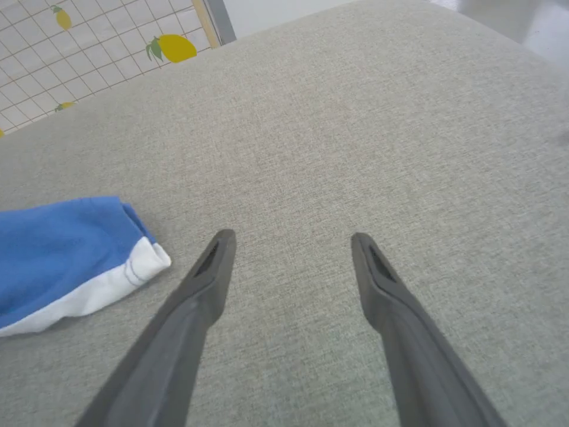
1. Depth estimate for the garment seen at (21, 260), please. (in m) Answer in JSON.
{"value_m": 0.162}
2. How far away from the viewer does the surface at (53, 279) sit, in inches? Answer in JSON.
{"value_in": 6.3}
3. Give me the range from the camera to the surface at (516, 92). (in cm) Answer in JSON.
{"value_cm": 19.6}
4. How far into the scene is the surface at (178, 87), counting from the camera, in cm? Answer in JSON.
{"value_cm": 28.2}
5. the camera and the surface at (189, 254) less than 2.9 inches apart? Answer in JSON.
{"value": false}
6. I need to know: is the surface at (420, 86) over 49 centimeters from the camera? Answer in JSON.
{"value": false}
